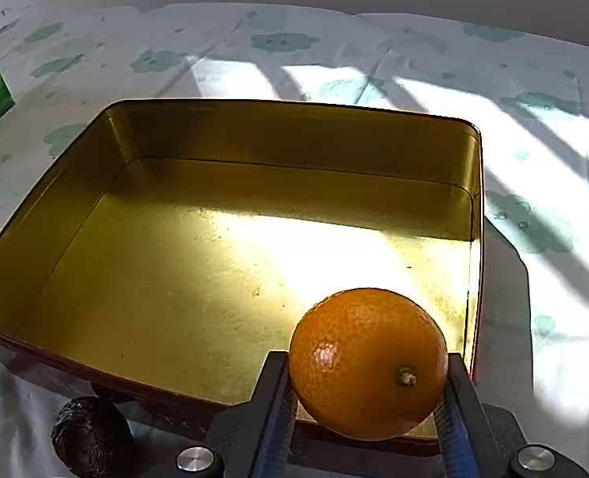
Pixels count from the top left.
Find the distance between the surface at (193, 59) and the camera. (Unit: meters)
0.438 m
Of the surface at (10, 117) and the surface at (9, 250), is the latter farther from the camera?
No
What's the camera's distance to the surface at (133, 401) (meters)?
0.175 m
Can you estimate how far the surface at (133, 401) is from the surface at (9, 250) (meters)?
0.123 m
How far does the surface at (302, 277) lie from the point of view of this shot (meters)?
0.248 m
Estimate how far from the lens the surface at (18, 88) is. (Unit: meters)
0.472 m
